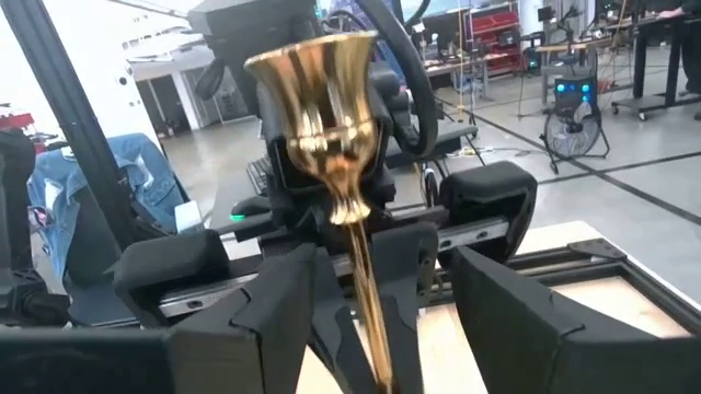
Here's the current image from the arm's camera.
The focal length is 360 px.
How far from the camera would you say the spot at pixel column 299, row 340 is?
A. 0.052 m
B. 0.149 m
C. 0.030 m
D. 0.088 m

D

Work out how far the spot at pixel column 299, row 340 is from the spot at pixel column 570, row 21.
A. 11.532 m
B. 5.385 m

B

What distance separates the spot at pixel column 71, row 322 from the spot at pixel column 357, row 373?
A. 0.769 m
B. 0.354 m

A

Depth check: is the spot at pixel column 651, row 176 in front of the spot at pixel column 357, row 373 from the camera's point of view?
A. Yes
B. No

B

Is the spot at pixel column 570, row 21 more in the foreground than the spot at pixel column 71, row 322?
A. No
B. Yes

A

